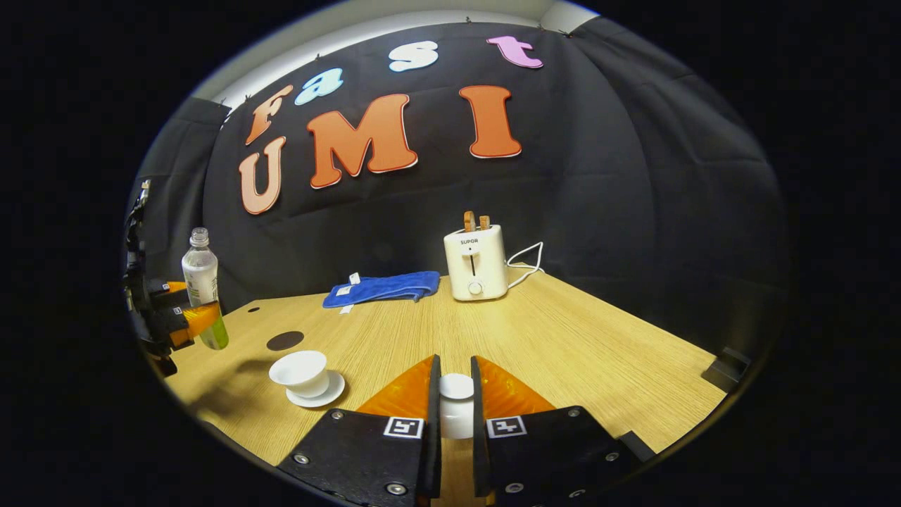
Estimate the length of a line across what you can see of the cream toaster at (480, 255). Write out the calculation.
Actual size: about 13.5 cm
Endpoints: (446, 260), (504, 252)
Size in pixels = sqrt((504 - 446)^2 + (260 - 252)^2) = 59 px
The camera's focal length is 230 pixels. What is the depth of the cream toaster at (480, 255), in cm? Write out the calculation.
Distance = focal length * actual size / size in pixels = 230 * 13.5 / 59 = 52.6 cm
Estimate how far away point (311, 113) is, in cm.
57.0
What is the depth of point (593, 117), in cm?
55.6
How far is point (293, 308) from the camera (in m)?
0.645
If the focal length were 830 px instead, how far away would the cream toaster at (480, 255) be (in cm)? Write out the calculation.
Distance = focal length * actual size / size in pixels = 830 * 13.5 / 59 = 189.9 cm
